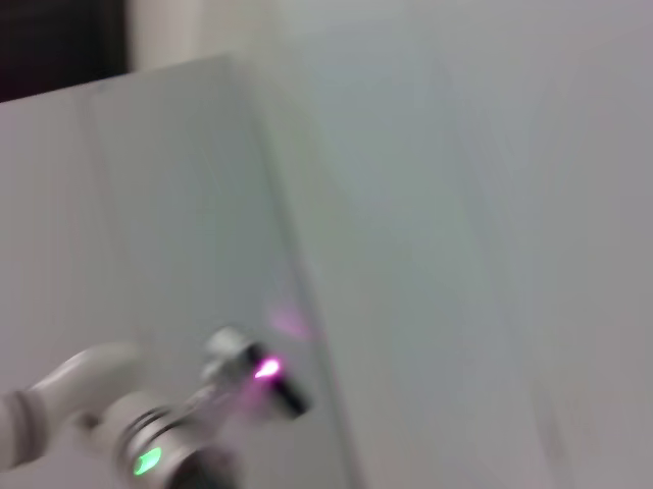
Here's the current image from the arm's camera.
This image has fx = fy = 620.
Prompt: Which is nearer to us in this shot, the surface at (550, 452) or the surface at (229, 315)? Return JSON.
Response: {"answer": "surface at (550, 452)"}

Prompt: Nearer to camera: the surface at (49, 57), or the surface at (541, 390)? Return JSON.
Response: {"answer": "surface at (541, 390)"}

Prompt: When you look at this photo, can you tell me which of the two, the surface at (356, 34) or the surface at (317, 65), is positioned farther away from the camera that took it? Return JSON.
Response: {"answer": "surface at (317, 65)"}

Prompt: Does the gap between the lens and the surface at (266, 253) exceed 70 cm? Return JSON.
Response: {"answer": true}

